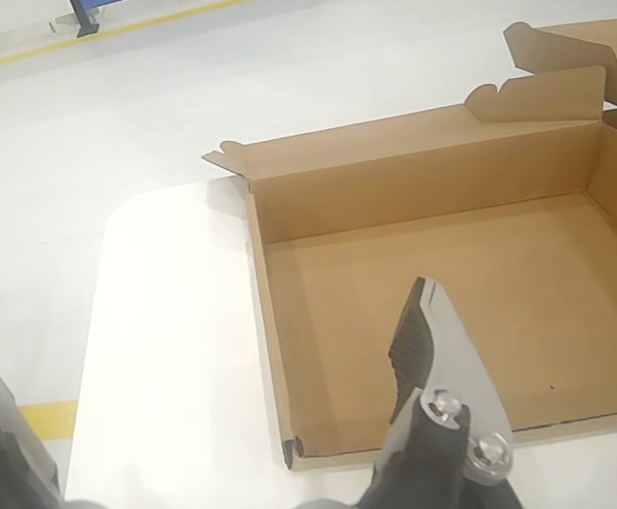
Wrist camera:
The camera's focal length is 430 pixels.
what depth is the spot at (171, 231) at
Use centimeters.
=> Its depth is about 44.1 cm.
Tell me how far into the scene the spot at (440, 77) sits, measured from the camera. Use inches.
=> The depth is 76.6 in.
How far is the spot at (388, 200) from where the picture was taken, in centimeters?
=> The spot at (388, 200) sits about 41.9 cm away.
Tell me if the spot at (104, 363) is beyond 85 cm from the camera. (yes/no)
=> No
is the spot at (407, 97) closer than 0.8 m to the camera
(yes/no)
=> No
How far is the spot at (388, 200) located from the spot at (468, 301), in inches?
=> 4.4 in
